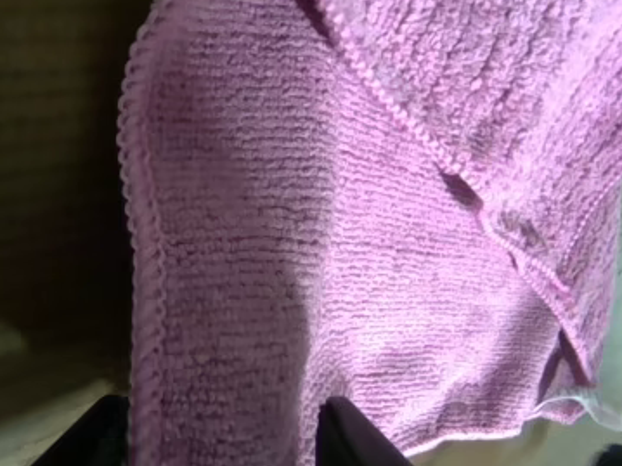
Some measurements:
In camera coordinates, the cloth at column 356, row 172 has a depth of 12 centimetres.
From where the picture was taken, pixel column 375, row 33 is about 11 centimetres away.
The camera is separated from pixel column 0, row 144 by 7 centimetres.
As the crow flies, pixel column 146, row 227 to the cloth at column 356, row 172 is 5 centimetres.
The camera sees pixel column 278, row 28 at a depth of 9 centimetres.
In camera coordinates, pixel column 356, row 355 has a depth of 14 centimetres.
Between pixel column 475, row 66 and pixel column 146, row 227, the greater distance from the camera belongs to pixel column 475, row 66.
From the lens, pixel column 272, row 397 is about 9 centimetres away.
